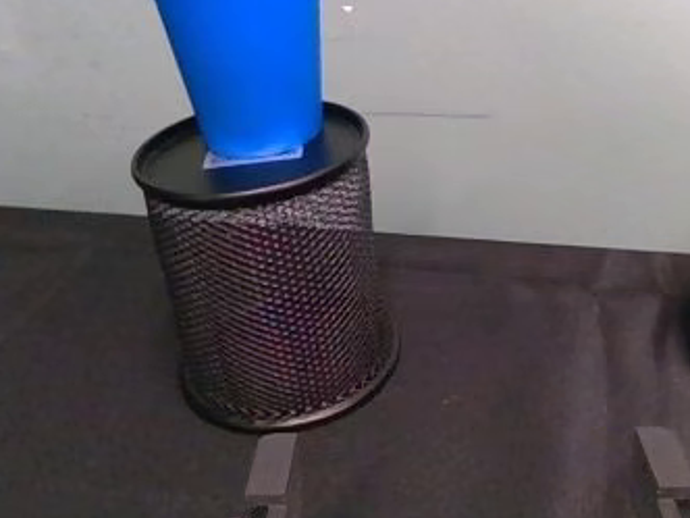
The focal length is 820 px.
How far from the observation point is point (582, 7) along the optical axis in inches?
22.47

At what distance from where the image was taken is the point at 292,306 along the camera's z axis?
283 mm

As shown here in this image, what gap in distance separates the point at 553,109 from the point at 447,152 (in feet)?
0.323

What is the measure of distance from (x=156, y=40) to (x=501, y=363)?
51.5 centimetres

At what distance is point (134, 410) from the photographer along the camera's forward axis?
1.080ft

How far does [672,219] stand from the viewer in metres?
0.640

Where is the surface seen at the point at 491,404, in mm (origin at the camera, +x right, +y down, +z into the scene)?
(54, 53, 304)

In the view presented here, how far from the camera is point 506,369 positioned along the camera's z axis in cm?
31.9

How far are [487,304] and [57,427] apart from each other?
17.9 centimetres

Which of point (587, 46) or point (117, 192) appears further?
point (117, 192)

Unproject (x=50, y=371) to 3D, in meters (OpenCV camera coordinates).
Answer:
(-0.123, 0.047, 0.358)

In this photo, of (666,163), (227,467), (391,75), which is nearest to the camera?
(227,467)

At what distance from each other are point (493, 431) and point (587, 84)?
387 mm

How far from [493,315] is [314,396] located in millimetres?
91

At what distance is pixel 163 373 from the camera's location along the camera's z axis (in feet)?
1.139

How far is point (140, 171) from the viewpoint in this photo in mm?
282

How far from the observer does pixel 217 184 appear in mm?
271

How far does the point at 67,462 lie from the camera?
0.311 m

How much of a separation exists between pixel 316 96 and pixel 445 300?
0.118 meters

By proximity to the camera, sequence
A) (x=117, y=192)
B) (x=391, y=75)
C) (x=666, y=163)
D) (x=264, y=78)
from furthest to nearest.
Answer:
(x=117, y=192), (x=391, y=75), (x=666, y=163), (x=264, y=78)

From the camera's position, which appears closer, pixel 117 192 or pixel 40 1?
pixel 40 1

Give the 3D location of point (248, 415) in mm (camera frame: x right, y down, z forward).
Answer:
(-35, 57, 308)
